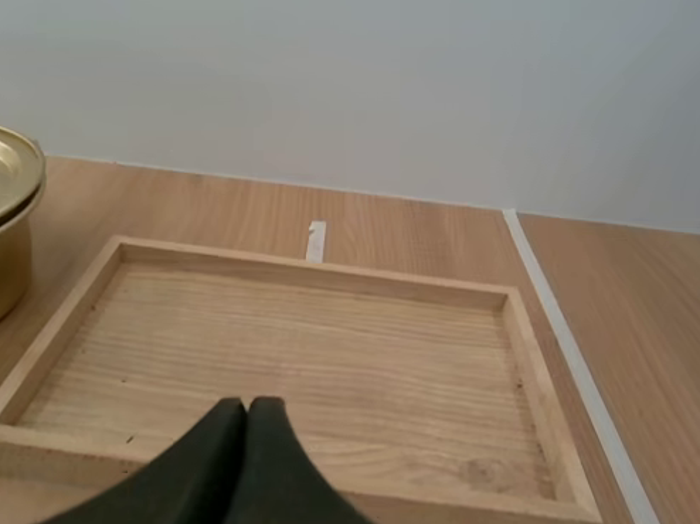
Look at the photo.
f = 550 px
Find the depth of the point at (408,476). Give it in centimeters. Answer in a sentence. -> That's 24.6 cm.
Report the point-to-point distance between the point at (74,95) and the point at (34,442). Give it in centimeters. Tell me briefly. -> About 32.8 cm.
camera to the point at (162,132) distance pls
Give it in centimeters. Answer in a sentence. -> Its depth is about 46.0 cm.
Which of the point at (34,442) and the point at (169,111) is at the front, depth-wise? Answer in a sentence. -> The point at (34,442) is the nearer one.
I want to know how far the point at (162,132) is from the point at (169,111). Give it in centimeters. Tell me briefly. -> Estimated: 2.1 cm.
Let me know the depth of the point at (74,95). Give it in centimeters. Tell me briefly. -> 44.2 cm from the camera.
